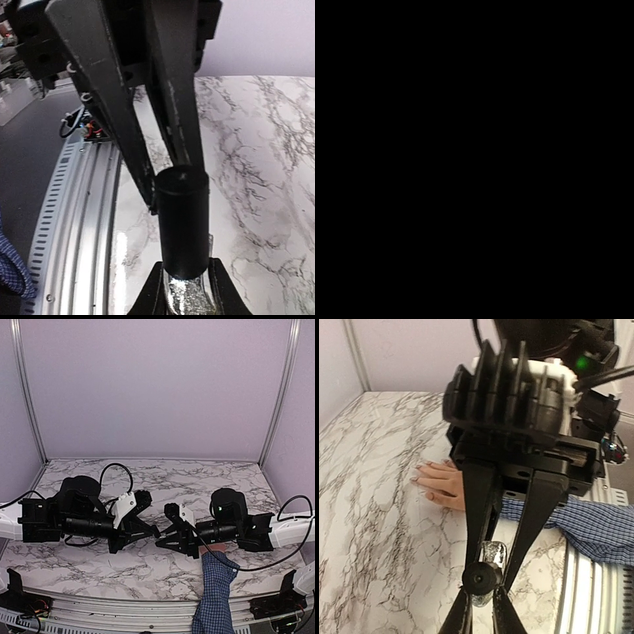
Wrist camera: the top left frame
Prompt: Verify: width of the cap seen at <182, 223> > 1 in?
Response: no

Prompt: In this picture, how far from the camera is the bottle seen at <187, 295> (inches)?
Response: about 2.6 in

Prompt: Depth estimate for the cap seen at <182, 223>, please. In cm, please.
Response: about 6.1 cm

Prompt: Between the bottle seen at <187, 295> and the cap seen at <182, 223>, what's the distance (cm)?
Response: about 2.8 cm

